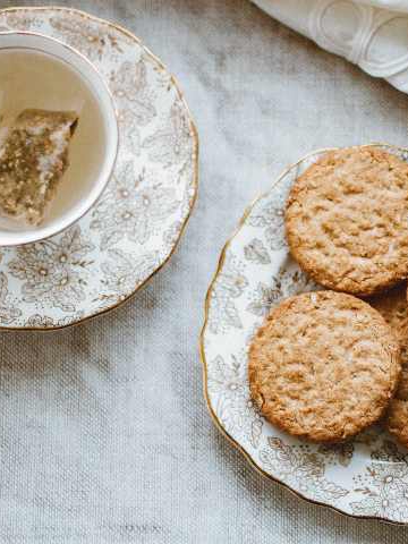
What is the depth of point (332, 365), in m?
0.690
